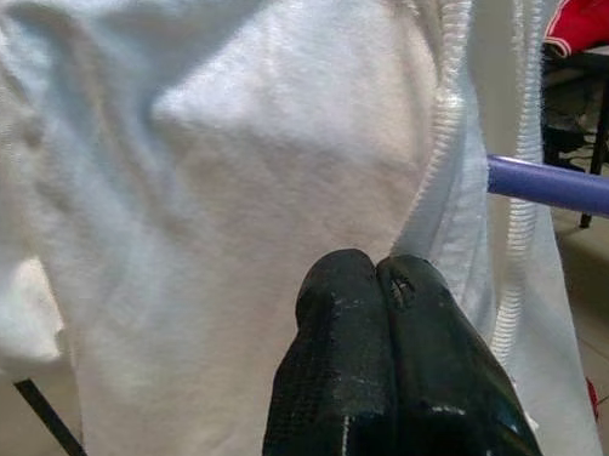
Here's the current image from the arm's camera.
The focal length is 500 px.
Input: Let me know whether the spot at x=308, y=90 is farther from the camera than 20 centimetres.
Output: Nope.
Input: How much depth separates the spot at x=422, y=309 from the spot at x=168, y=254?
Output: 4.9 centimetres more distance.
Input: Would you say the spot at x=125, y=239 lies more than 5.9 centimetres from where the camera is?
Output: Yep.
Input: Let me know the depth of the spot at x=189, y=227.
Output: I'd estimate 11.3 centimetres.
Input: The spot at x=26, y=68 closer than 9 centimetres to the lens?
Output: Nope.
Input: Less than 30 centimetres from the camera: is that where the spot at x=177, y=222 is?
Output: Yep.
